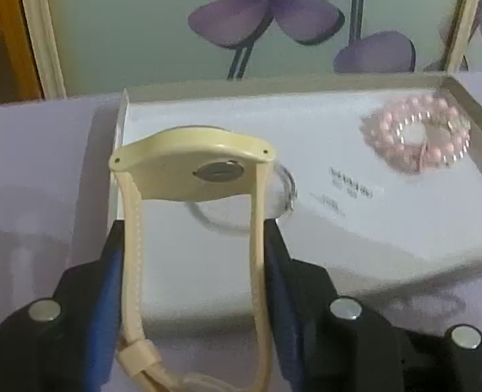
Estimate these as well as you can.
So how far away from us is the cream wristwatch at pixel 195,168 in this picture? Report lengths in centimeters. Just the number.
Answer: 11.4
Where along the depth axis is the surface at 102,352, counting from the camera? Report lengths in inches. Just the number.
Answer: 3.1
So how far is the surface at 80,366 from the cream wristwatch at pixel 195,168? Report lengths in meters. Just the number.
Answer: 0.063
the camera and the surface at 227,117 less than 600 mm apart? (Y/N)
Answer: Y.
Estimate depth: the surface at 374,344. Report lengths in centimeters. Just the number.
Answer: 7.3
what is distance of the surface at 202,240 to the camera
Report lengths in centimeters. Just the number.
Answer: 23.9
